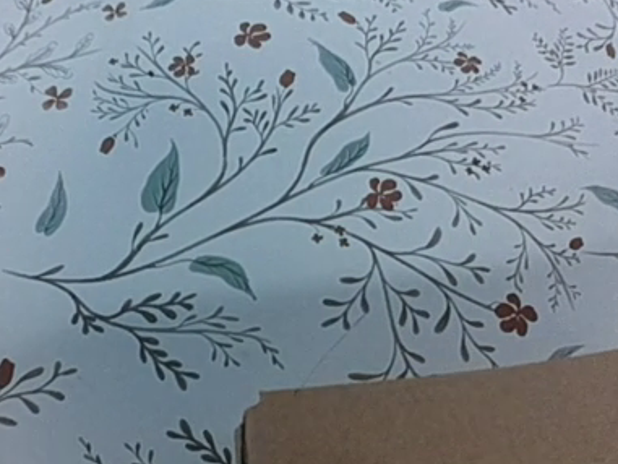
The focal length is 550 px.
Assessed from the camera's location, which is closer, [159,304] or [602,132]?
[159,304]

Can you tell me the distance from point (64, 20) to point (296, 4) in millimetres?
113

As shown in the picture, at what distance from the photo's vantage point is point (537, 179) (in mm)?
238

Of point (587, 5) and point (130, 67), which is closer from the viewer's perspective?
point (130, 67)

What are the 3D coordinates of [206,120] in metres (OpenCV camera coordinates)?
(-0.042, -0.047, 0.225)

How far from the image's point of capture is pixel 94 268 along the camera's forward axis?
0.198 meters

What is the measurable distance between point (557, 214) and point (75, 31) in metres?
0.238

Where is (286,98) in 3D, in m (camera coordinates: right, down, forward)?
(-0.009, -0.058, 0.234)

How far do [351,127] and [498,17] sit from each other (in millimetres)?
117

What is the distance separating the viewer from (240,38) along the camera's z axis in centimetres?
24.3

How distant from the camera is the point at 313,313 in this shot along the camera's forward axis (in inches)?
8.01

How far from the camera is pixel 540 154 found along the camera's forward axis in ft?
0.798

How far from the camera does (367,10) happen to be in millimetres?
259

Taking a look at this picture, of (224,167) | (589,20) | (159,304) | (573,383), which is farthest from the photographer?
(589,20)

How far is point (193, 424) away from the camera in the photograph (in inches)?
7.22

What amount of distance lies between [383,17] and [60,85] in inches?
6.18

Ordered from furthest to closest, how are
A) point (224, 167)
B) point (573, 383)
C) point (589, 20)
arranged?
point (589, 20) > point (224, 167) > point (573, 383)

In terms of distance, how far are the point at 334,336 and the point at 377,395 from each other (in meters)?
0.093

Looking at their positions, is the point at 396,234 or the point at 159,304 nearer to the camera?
the point at 159,304

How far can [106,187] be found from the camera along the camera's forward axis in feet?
0.686

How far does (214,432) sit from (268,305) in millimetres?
50

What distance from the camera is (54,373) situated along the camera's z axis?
18.2cm

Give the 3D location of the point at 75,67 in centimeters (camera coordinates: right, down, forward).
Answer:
(-10.4, -7.5, 22.7)
